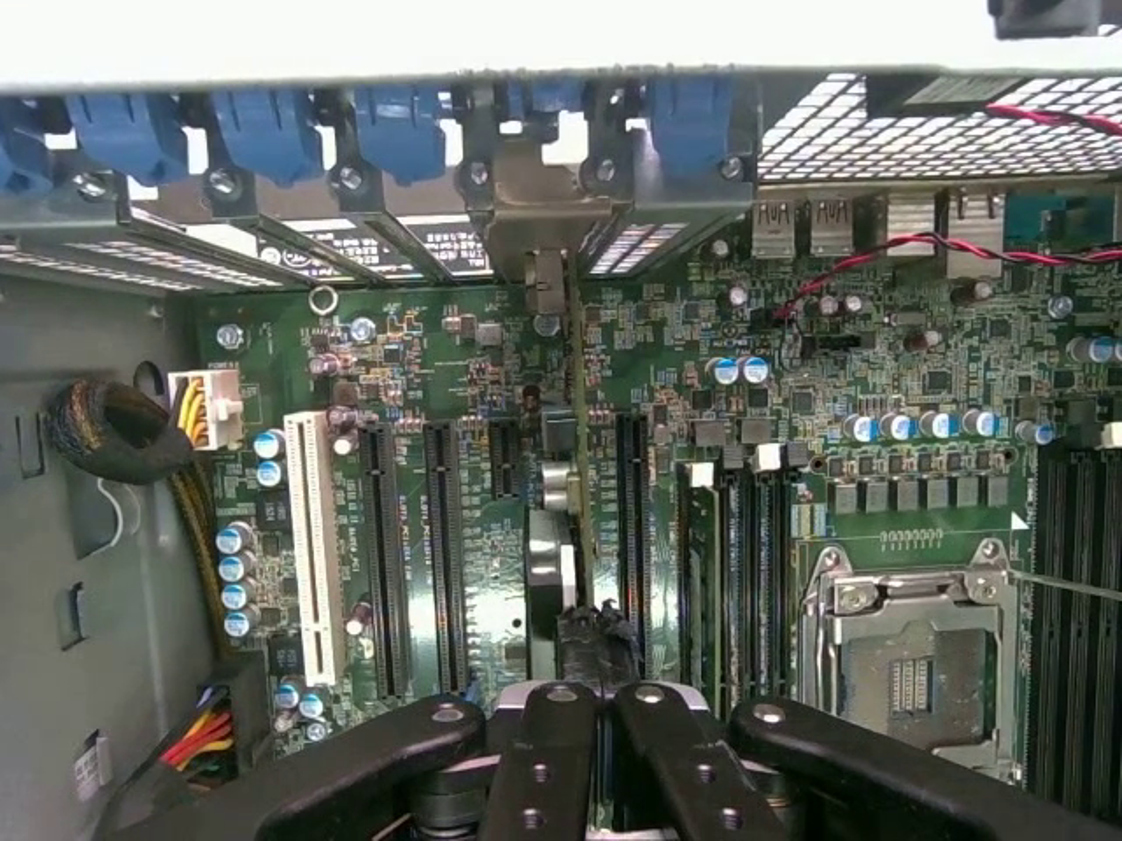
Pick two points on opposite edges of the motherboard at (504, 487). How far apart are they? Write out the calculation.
Real span ≈ 27.6 cm
Edge pixels: (215, 476), (1040, 510)
Span in pixels = √((1040 - 215)² + (510 - 476)²) = 826 px
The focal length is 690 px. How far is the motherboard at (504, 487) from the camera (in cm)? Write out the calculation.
Distance from the camera = focal length × real span / span in pixels = 690 × 27.6 / 826 = 23.1 cm
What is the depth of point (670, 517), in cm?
22.9
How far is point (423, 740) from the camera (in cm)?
9.3
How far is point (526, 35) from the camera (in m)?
0.069
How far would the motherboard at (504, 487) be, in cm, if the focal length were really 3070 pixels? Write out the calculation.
Distance from the camera = focal length × real span / span in pixels = 3070 × 27.6 / 826 = 102.6 cm
